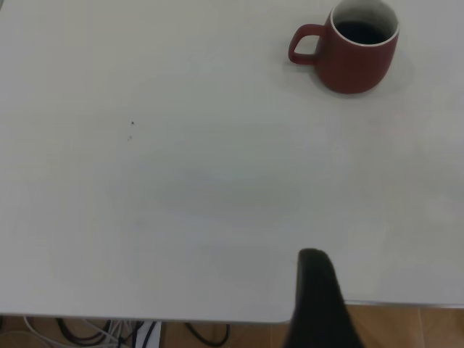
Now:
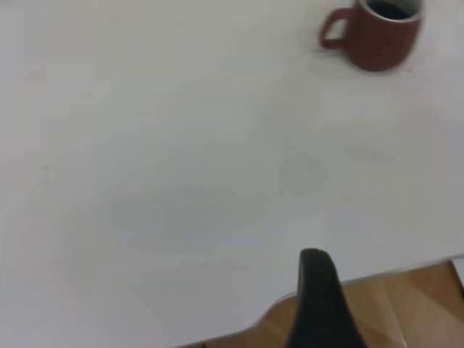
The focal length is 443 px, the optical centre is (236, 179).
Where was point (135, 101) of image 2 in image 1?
[231, 78]
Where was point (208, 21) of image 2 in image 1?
[319, 14]
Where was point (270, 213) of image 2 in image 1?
[337, 215]
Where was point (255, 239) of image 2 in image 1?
[316, 236]
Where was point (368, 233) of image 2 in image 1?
[434, 260]
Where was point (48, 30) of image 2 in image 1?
out of view
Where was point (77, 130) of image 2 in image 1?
[171, 93]
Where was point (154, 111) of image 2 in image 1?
[247, 90]
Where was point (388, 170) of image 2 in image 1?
out of view
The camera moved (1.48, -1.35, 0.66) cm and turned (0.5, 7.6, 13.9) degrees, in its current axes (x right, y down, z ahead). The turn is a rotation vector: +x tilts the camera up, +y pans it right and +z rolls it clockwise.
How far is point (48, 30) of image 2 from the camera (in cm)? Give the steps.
In image 1: out of view, so can't triangulate
Estimated depth ≈ 61.3 cm
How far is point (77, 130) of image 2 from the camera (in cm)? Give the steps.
In image 1: (171, 93)
Lens distortion: small
Corrected for the turn = (171, 93) rotated by (-0.5, -7.6, -13.9) degrees = (91, 120)
Parallax in x = 91 − 77 = 14 px
Pixels from centre = 91 − 236 = -145 px
Depth = (focal length × move right − pixels from centre × move ahead) ÷ parallax = (443 × 1.48 − (-145) × 0.66) ÷ 14 = (655.64 − (-95.7)) ÷ 14 = 751.34 ÷ 14 = 53.7 cm
